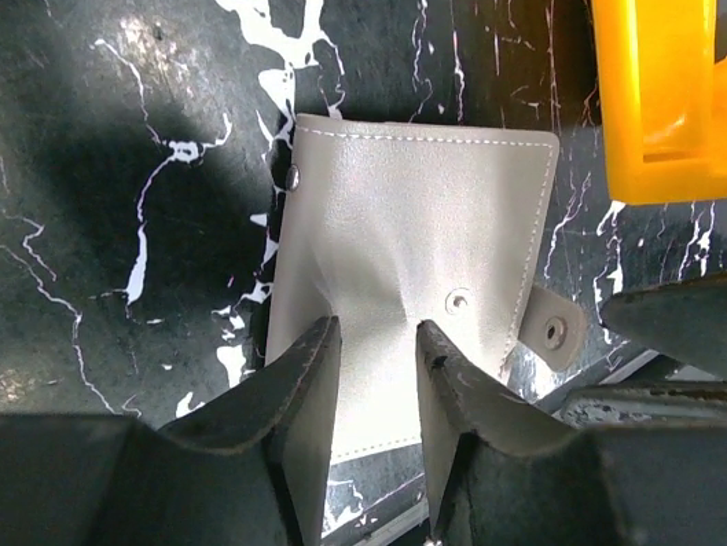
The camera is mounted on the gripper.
Can you measure the point at 667,484 to the point at 575,90, in centimeters? Use a full sentence. Measured point to point, the point at 667,484 and the point at 575,90 are 17.4 centimeters apart.
which of the point at 256,189 and the point at 575,90 does the camera see from farther away
Use a full sentence. Depth comparison of the point at 256,189 and the point at 575,90: the farther is the point at 575,90.
Give the depth of the point at 513,336 relative to the camera. Report lengths in centimeters. Use a full sentence. The distance between the camera and the point at 513,336 comes out to 17.4 centimeters.
Please compare the point at 667,484 and the point at 693,129 and say which is nearer to the camera. Use a full sentence. Of the point at 667,484 and the point at 693,129, the lower depth value goes to the point at 667,484.
checking depth order, the point at 193,341 or the point at 546,246 nearer the camera? Use a full sentence. Of the point at 193,341 and the point at 546,246, nearest the camera position is the point at 193,341.
